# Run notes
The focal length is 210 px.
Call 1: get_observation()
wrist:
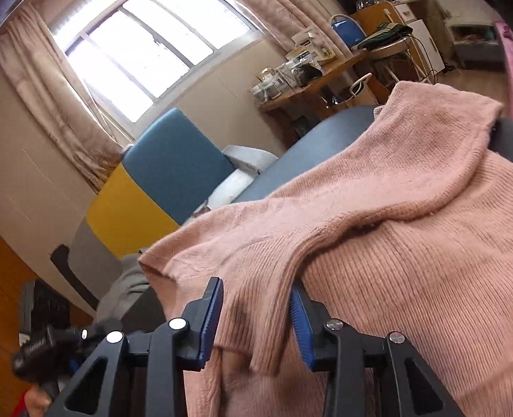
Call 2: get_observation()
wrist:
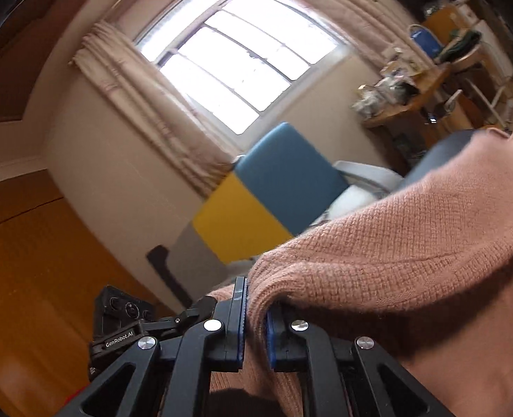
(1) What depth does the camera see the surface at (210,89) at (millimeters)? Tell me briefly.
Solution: About 1270 mm.
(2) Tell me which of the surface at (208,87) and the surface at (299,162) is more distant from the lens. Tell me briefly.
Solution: the surface at (208,87)
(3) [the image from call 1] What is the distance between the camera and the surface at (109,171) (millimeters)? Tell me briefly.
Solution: It's roughly 943 mm from the lens.
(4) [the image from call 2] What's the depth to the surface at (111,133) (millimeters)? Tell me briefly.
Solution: The camera is 1282 mm from the surface at (111,133).
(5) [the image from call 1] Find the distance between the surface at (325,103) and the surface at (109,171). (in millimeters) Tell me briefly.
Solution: It's about 1105 mm.
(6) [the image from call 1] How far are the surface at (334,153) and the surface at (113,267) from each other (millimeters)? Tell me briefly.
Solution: Somewhere around 1143 mm.
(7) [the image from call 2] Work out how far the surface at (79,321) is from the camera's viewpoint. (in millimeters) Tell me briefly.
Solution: It's 884 mm away.
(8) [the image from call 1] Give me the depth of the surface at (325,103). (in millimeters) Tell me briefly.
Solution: I'd say 810 mm.
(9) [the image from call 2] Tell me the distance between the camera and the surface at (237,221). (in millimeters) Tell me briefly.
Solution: Around 1090 mm.
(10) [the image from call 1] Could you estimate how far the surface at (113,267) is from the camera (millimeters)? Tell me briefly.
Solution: The camera is 930 mm from the surface at (113,267).
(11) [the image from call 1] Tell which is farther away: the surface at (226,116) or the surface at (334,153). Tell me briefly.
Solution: The surface at (226,116) is farther.
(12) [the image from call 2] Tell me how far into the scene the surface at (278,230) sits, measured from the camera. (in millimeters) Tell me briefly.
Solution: Approximately 1036 mm.
